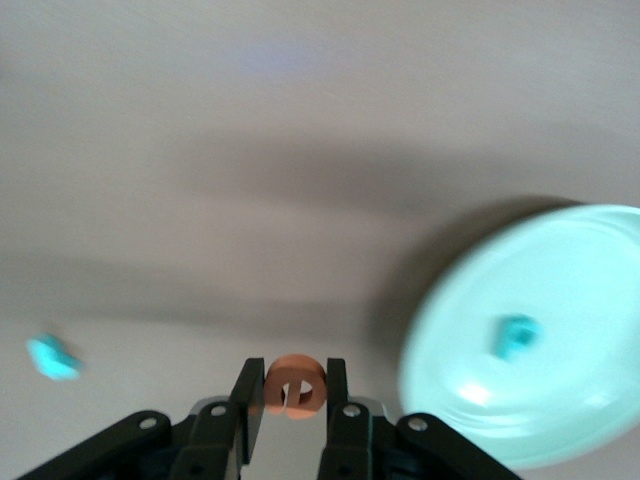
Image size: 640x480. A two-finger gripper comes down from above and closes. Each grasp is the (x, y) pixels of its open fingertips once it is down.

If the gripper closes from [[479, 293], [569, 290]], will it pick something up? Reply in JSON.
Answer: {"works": false, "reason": "misses"}

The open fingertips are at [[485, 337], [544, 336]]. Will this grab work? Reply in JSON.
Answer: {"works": true}

